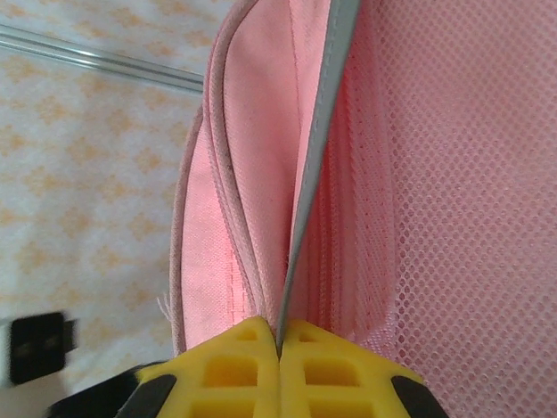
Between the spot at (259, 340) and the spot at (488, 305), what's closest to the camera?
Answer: The closer one is the spot at (259, 340).
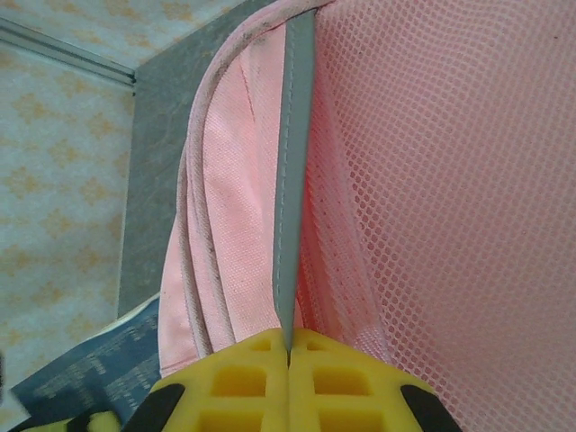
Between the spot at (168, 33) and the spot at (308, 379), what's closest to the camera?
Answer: The closer one is the spot at (308, 379).
